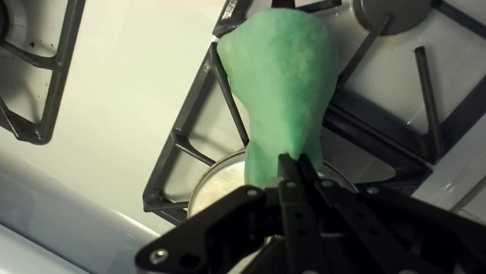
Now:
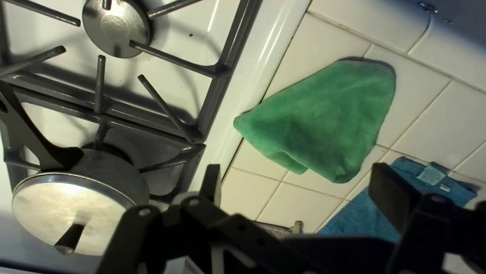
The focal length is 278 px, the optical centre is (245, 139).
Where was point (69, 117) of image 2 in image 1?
hidden
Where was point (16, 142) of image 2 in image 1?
[188, 130]
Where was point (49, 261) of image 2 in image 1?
out of view
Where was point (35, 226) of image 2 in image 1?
hidden
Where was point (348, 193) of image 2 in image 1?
out of view
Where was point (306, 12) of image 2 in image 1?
out of view
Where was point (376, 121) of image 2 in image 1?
out of view
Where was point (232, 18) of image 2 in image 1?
out of view
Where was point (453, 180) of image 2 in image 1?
out of view
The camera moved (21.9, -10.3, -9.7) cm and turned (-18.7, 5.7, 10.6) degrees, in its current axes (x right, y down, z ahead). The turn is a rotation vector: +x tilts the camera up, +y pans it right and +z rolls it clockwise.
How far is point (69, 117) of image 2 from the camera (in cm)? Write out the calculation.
Same point in image 1: hidden, so can't triangulate
Depth by eye ≈ 38.8 cm
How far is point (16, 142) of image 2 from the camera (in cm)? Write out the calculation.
Same point in image 1: (188, 130)
Lens distortion: small
With the camera's turn undone = (188, 130) rotated by (18.7, -5.7, -10.6) degrees = (144, 48)
Disparity in x = 144 - 16 = 128 px
Pixels from centre = 144 - 245 = -101 px
Depth = (focal length × move right - pixels from centre × move ahead) / disparity = (278 × 21.9 - (-101) × (-9.7)) / 128 = (6088.2 - 979.7) / 128 = 5108.5 / 128 = 39.9 cm
